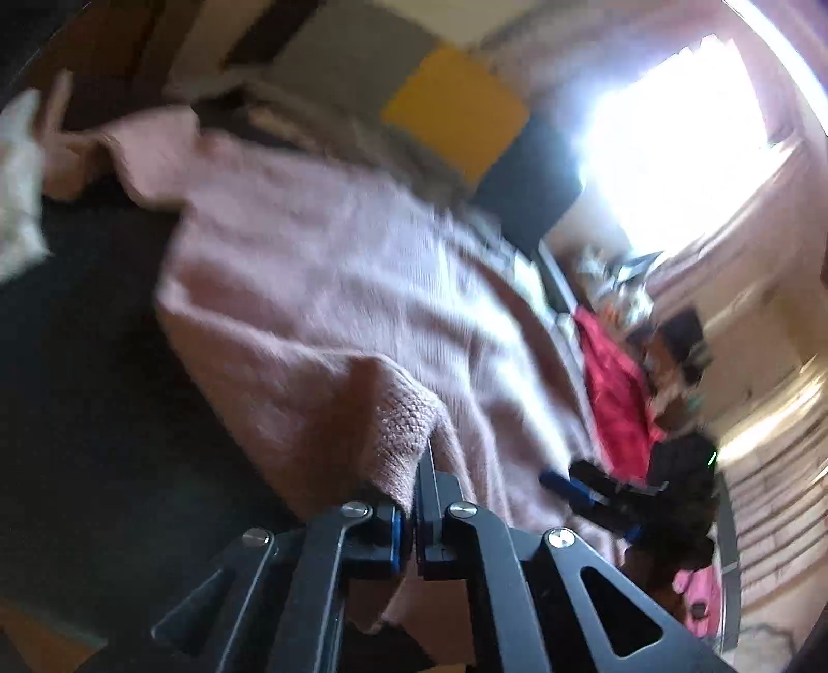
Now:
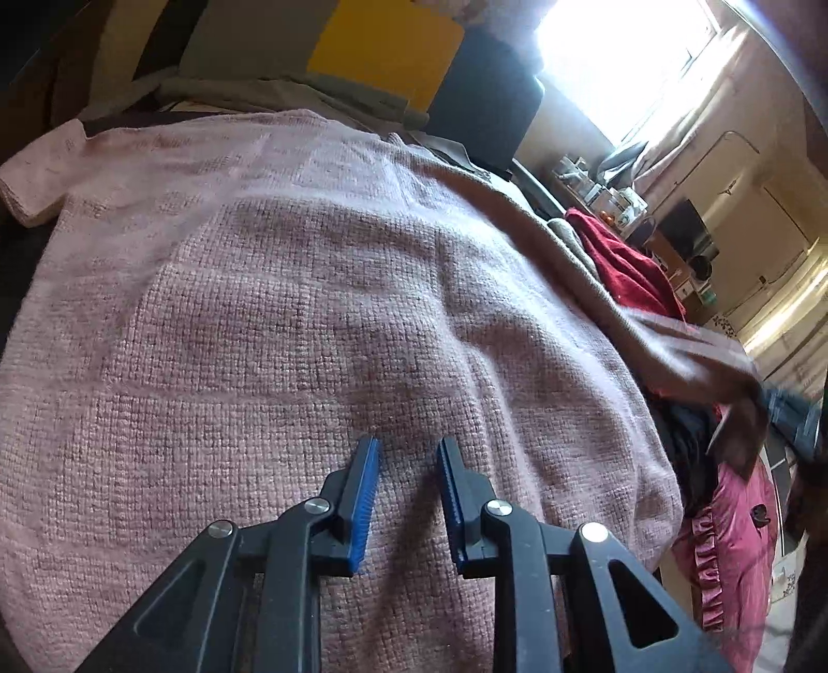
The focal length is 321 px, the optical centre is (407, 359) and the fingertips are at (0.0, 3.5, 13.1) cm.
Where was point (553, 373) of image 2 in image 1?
[527, 445]
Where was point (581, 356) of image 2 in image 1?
[550, 437]
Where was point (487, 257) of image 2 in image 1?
[502, 350]
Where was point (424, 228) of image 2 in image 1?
[465, 324]
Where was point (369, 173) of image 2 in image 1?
[429, 262]
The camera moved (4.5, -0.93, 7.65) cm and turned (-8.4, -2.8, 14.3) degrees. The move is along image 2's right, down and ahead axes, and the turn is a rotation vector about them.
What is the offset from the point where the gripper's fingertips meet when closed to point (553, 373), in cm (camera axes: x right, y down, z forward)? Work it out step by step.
In image 1: (527, 445)
Lens distortion: too large to triangulate
Estimated depth ≈ 18.9 cm
Right of the camera ≈ 9.3 cm
Down from the camera ≈ 0.9 cm
Offset = (right, down, depth) − fingertips = (9.3, 0.9, 18.9) − (0.0, 3.5, 13.1) = (9.3, -2.6, 5.8) cm
Between the fingers? no
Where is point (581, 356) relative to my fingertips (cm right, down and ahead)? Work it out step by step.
In image 1: (550, 437)
Lens distortion: too large to triangulate
Estimated depth ≈ 21.8 cm
Right of the camera ≈ 13.3 cm
Down from the camera ≈ -0.2 cm
Offset = (right, down, depth) − fingertips = (13.3, -0.2, 21.8) − (0.0, 3.5, 13.1) = (13.3, -3.7, 8.7) cm
Between the fingers? no
